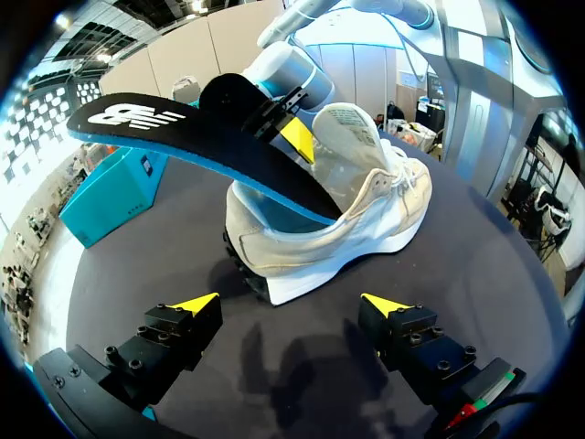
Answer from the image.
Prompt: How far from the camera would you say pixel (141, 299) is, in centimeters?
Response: Approximately 20.8 cm.

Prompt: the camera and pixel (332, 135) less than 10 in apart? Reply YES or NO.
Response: YES

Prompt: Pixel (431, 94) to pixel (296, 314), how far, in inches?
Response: Roughly 110.1 in in a straight line.

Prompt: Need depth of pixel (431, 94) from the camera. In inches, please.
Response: Approximately 59.7 in.

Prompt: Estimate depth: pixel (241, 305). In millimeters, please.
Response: 196 mm.

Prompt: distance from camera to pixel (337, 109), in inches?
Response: Depth: 5.7 in.

